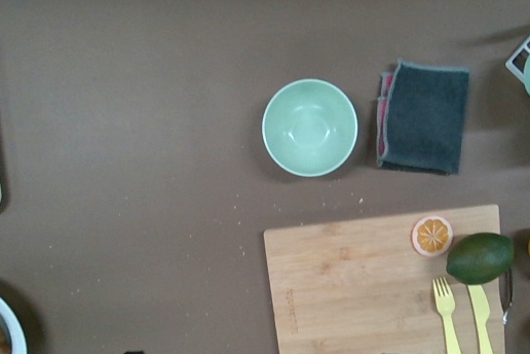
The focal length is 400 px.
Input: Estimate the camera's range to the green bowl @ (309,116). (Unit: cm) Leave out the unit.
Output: 53.4
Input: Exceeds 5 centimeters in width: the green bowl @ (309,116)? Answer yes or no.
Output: Yes.
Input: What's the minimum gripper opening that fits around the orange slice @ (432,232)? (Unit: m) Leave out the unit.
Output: 0.057
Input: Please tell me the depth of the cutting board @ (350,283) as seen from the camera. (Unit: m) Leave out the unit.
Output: 0.565
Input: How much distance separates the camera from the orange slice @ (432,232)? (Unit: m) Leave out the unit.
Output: 0.548
